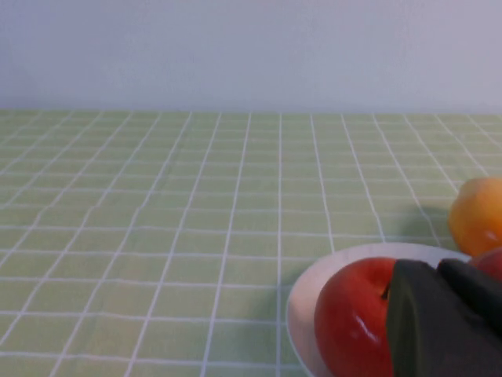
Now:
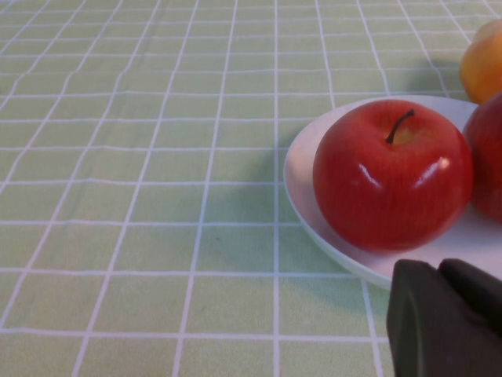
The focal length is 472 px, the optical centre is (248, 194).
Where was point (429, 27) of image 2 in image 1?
[418, 176]
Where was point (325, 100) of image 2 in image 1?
[325, 241]
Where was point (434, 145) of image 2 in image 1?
hidden
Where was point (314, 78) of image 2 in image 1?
[314, 220]
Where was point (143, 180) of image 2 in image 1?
[152, 315]
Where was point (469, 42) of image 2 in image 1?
[456, 192]
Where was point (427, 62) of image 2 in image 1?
[418, 209]
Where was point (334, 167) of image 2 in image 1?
[333, 317]
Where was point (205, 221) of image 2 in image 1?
[209, 359]
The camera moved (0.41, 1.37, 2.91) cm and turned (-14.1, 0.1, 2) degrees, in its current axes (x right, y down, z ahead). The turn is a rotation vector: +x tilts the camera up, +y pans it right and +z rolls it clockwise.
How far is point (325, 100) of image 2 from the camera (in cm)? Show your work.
Same point in image 1: (325, 241)
Lens distortion: small
Without the rotation = (325, 241) rotated by (14.1, -0.1, -2) degrees = (324, 121)
Disparity in y = 121 - 100 = 21 px
Pixels from centre = 121 - 194 = -73 px
Depth = (focal length * move down - pixels from centre * move ahead) / disparity = (472 * 1.37 - (-73) * 2.91) / 21 = (646.64 - (-212.43)) / 21 = 859.07 / 21 = 40.9 cm
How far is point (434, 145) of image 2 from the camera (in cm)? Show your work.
Same point in image 1: hidden, so can't triangulate
Estimated depth ≈ 23.0 cm
